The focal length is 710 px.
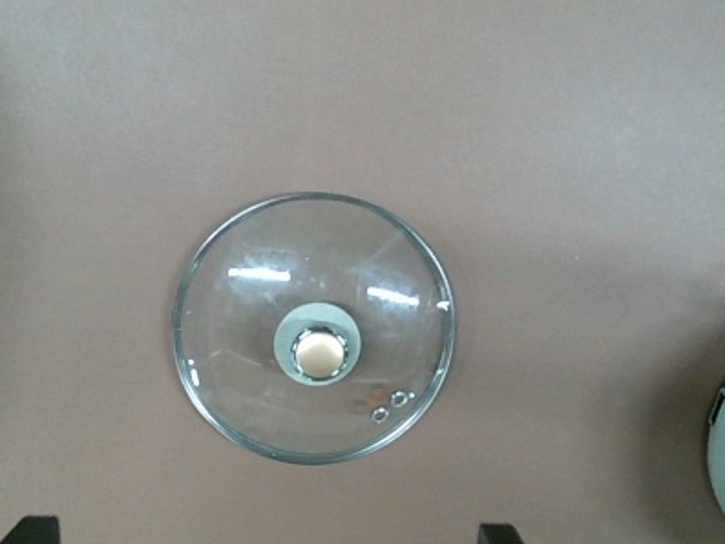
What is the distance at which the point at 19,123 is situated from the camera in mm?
546

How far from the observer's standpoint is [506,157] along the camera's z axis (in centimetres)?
60.1

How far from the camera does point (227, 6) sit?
55.1 cm

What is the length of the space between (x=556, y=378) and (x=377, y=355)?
0.164 meters

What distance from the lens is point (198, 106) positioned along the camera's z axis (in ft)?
1.843

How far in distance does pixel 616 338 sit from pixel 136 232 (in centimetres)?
42.7

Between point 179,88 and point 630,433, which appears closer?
point 179,88

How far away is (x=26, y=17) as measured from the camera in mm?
533

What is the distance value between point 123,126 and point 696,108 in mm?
474

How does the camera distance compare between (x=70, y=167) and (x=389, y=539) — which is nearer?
(x=70, y=167)

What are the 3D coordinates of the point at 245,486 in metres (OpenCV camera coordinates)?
(-0.105, 0.193, 0.625)

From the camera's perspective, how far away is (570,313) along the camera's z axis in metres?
0.632

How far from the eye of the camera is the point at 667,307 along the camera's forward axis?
2.109 feet

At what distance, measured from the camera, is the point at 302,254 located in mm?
593

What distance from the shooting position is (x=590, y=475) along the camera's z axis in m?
0.663

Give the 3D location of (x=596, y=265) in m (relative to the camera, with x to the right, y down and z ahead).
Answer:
(0.202, -0.005, 0.628)

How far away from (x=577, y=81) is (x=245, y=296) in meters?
0.327

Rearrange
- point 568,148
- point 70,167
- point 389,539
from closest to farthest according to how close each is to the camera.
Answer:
point 70,167 → point 568,148 → point 389,539

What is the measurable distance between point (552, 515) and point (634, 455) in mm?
94

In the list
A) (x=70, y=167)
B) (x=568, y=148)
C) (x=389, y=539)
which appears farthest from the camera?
(x=389, y=539)

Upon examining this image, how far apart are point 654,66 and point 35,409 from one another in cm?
59.6

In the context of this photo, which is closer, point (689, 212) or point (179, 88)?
point (179, 88)

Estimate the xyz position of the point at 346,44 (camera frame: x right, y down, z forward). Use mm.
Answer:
(-14, -180, 568)
